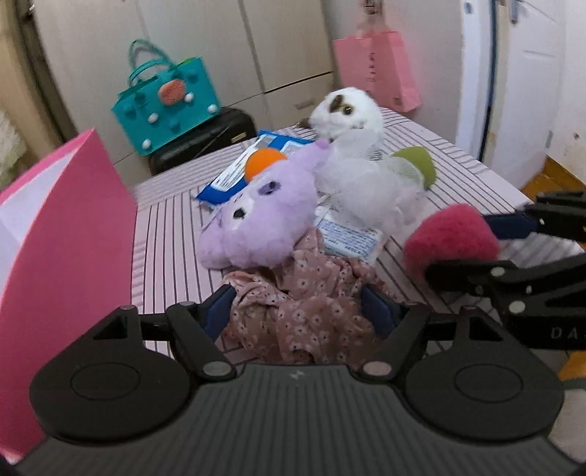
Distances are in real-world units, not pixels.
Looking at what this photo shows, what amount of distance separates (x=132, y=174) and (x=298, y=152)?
0.899 meters

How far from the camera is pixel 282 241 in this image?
0.462ft

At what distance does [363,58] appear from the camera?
2.493 feet

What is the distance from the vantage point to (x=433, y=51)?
569 millimetres

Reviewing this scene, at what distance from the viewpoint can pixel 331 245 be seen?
16.5cm

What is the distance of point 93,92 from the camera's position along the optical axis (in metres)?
0.618

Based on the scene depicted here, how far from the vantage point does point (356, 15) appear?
739 mm

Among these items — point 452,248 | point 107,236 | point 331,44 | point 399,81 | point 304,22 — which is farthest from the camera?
point 331,44

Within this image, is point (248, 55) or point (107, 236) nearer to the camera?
point (107, 236)

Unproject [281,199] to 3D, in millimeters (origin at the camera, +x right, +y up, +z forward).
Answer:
(-7, 15, 149)

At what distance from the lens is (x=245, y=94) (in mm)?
931

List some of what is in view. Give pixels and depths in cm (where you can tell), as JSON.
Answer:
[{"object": "purple plush", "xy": [264, 220], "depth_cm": 14.2}, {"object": "bunched floral pink cloth", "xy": [304, 311], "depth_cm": 11.9}, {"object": "open pink box", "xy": [55, 256]}, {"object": "striped table", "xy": [169, 249], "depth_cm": 22.1}]

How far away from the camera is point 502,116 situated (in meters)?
0.606

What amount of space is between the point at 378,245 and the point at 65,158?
1.010 feet

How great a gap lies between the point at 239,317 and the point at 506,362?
11.8 centimetres

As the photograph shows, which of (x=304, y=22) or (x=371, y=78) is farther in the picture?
(x=304, y=22)

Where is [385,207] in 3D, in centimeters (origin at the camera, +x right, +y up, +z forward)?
(5.5, 1.2, 16.2)

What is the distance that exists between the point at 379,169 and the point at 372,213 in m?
0.031
